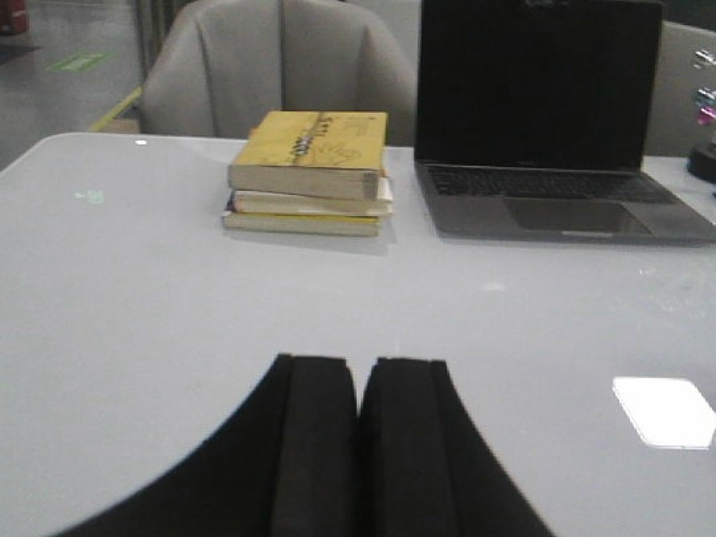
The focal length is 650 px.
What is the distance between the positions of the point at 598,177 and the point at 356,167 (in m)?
0.36

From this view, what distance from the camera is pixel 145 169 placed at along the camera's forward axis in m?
0.77

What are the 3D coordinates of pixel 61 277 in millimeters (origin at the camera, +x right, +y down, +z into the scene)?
(-241, 7, 535)

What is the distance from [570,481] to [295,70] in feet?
3.09

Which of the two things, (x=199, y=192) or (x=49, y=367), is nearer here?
(x=49, y=367)

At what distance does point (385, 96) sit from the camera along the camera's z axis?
1.09 meters

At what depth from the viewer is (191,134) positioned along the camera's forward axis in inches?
42.04

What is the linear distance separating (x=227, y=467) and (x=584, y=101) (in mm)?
827

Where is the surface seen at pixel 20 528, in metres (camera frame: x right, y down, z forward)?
(-0.163, 0.125, 0.319)

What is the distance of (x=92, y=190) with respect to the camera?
70.5cm

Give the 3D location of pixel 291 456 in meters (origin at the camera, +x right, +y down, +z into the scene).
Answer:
(-0.009, 0.025, 0.087)

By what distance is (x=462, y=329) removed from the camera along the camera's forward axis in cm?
50.1

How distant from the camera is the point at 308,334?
0.48 m

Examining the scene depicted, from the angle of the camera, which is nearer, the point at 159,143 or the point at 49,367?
the point at 49,367

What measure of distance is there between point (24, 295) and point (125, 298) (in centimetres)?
7.5

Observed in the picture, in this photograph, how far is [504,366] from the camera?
462mm

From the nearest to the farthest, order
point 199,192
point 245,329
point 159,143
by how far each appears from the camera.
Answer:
point 245,329, point 199,192, point 159,143

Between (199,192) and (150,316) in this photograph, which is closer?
(150,316)

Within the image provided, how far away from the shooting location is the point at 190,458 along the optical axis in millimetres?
83

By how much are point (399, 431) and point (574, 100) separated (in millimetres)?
805

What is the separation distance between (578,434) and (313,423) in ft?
1.15

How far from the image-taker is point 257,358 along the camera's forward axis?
0.45 m

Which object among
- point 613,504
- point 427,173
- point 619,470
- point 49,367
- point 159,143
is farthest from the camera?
point 159,143
